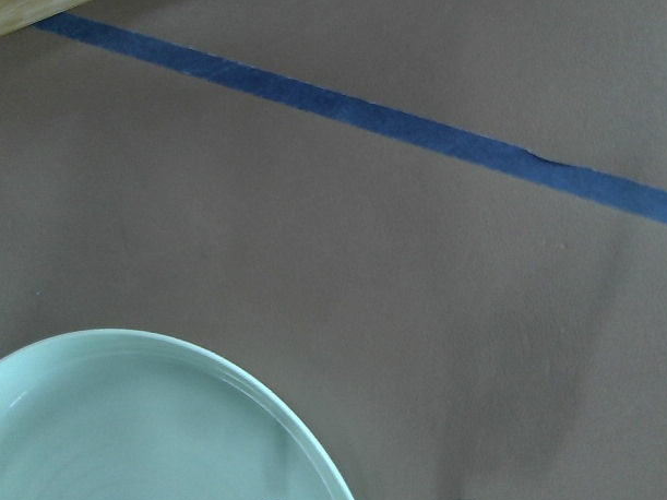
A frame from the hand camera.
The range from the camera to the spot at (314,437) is 17 cm.
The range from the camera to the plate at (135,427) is 18 cm.
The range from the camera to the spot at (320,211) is 18 cm.
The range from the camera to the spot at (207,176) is 19 cm.
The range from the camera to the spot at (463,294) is 17 cm.
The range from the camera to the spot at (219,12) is 19 cm.
